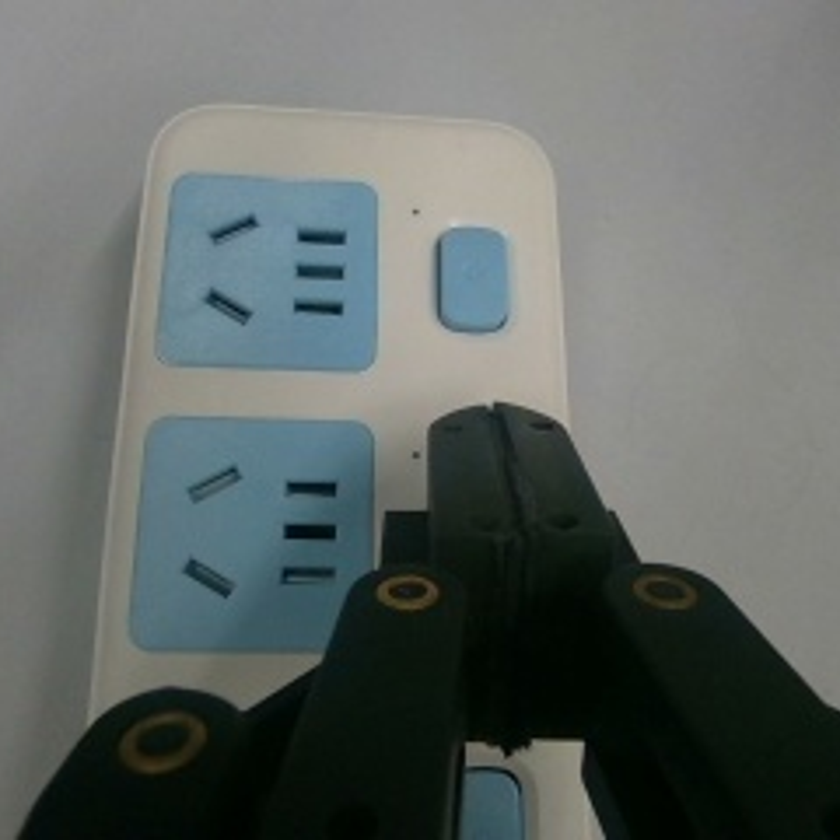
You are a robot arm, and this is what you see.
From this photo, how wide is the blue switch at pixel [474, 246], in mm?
12 millimeters

